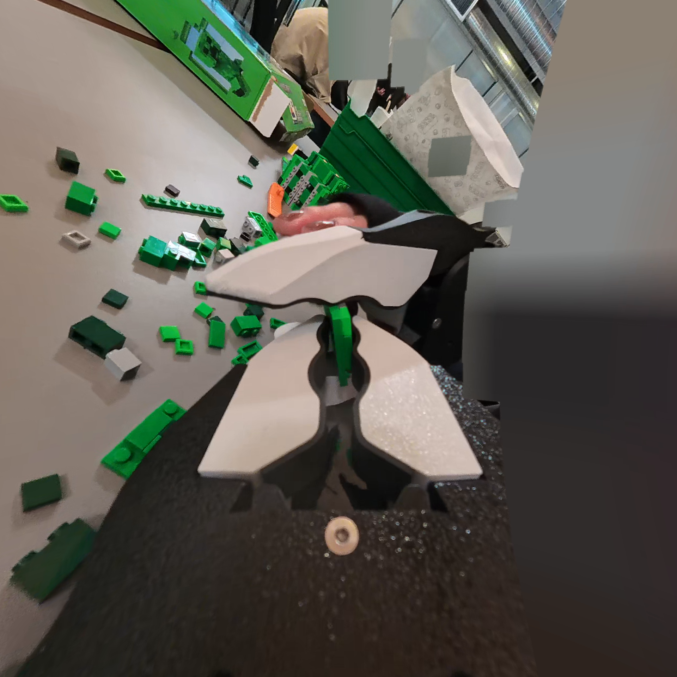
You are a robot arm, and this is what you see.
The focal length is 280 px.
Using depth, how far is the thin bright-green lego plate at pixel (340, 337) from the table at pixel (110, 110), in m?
0.289 m
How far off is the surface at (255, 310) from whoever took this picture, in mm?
193 mm
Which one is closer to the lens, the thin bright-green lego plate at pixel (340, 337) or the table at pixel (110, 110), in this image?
the thin bright-green lego plate
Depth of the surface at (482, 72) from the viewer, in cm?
497.8 cm
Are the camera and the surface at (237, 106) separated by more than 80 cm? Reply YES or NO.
NO
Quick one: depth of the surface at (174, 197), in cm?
21.9 cm
